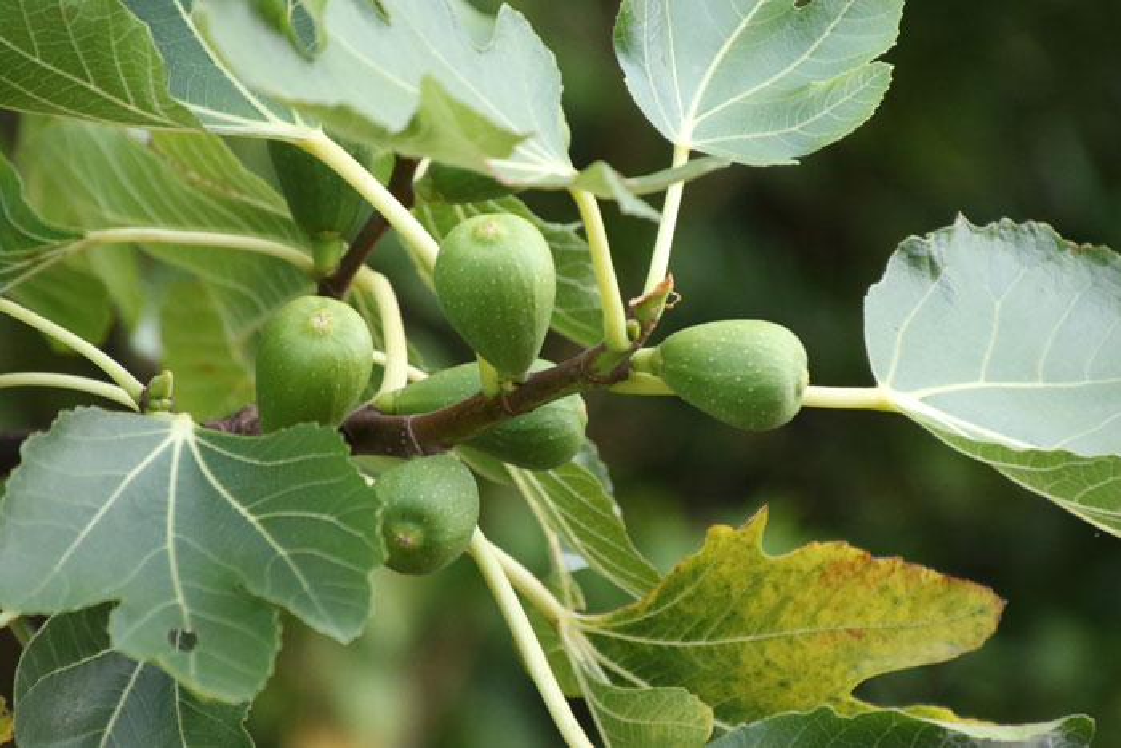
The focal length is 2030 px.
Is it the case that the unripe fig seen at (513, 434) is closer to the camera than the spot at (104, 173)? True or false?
true
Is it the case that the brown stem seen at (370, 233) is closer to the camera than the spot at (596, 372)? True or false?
false
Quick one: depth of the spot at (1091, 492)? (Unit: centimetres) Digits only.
51
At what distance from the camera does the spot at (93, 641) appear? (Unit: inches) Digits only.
20
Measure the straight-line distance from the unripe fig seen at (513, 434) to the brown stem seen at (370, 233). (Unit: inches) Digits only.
3
